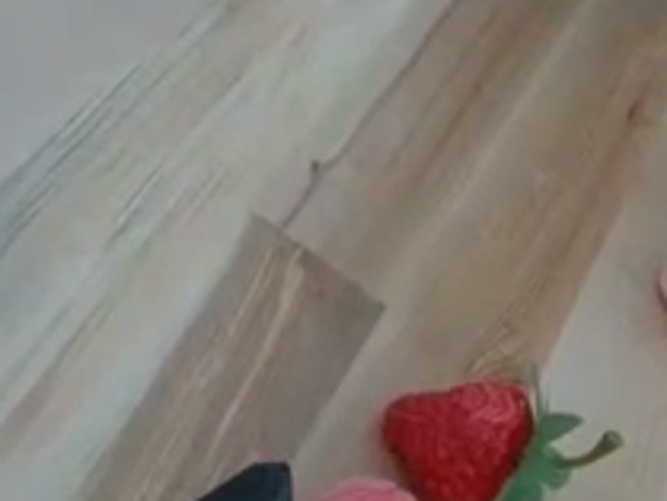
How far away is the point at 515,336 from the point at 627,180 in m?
0.077

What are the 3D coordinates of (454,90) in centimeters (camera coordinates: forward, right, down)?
(30.8, 3.7, -4.7)

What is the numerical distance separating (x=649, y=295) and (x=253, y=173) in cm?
12.1

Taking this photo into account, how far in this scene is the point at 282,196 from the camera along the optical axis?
0.875 ft

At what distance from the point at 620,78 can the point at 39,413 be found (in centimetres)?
21.9

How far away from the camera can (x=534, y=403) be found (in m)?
0.262

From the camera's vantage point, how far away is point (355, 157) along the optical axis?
28.1cm

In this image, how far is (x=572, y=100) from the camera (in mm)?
326

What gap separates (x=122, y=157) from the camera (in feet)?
0.836

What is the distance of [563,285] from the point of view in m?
0.286

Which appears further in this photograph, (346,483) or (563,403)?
(563,403)

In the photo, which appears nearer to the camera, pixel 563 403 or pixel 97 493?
pixel 97 493

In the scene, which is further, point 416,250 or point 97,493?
point 416,250

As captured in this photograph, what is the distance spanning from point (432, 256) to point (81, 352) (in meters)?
0.095

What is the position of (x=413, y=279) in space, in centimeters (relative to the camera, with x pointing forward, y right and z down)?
(26.8, 2.1, 0.8)

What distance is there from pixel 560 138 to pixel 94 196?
14.3cm

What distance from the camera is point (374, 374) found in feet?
0.821

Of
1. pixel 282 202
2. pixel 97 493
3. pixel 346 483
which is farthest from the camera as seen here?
pixel 282 202

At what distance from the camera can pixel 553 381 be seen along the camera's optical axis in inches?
10.58

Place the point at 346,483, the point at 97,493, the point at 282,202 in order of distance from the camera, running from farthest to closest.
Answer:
the point at 282,202
the point at 346,483
the point at 97,493

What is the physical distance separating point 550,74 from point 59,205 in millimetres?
163

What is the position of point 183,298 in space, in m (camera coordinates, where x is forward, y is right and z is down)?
(0.242, -0.034, 0.011)

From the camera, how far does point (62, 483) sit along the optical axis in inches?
8.31
